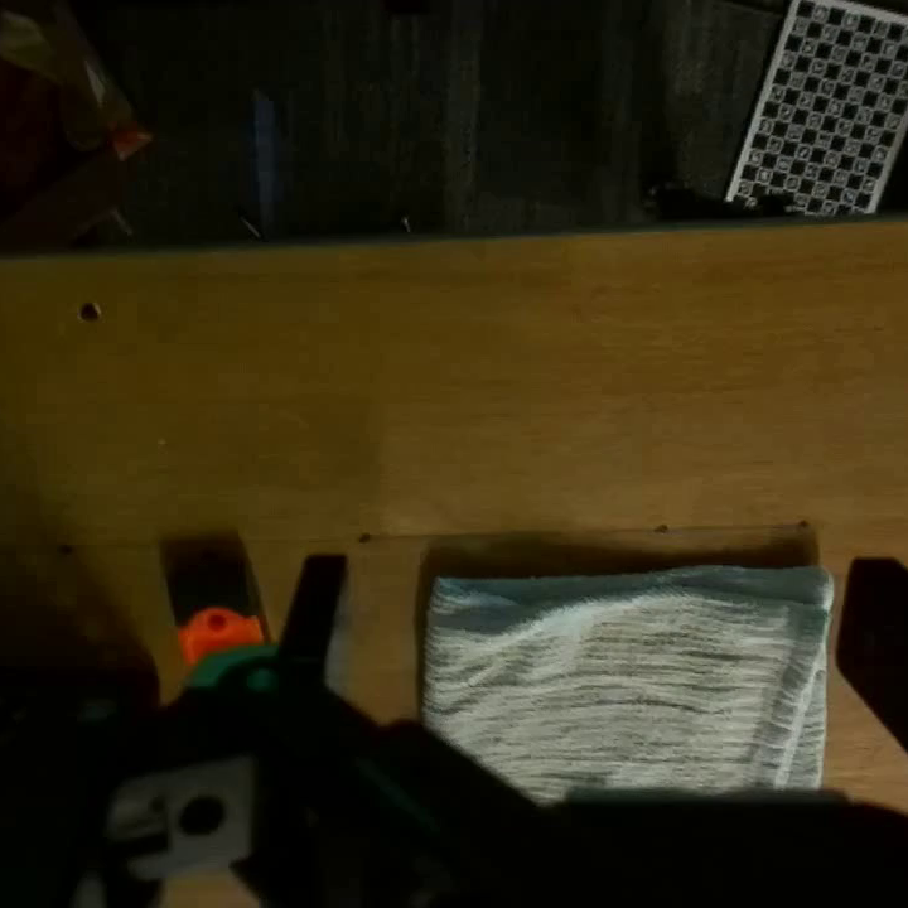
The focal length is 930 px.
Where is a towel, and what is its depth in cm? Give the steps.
Position in the image: (629, 679)
Opposite edges: (423, 693), (825, 675)
Apparent size = √((825 − 423)² + (693 − 675)²) = 402 px
Actual size ≈ 19.7 cm
Distance = focal length × actual size / apparent size = 930 × 19.7 / 402 = 45.6 cm
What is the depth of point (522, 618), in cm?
44.5
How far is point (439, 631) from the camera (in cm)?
45.3
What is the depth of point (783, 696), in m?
0.460
